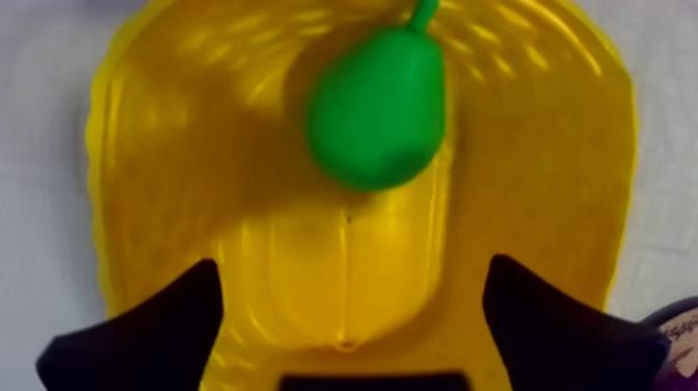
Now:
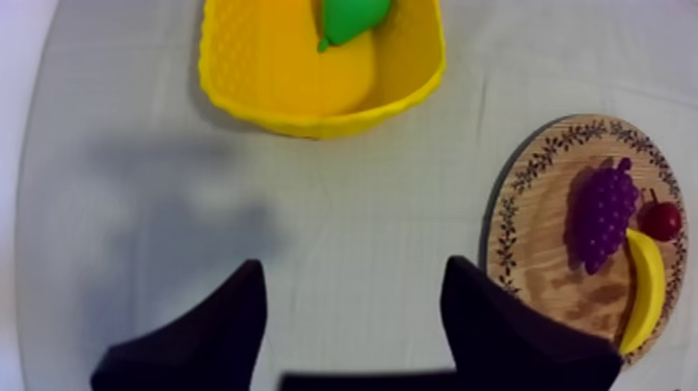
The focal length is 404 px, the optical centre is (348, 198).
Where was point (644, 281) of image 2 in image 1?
out of view
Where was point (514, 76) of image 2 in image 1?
[633, 249]
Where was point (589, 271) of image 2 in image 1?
out of view
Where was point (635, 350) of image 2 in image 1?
out of view
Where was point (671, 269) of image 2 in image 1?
out of view
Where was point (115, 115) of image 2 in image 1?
[40, 283]
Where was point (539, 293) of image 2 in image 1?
out of view
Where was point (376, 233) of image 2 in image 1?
out of view
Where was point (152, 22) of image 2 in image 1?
[56, 128]
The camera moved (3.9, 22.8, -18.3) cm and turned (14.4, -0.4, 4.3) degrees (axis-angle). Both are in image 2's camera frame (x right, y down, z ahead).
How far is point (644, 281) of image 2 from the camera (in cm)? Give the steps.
Same point in image 1: out of view, so can't triangulate
Depth by eye ≈ 39.3 cm
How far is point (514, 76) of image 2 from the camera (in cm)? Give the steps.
Same point in image 1: (633, 249)
Lens distortion: too large to triangulate
Depth by eye ≈ 42.3 cm
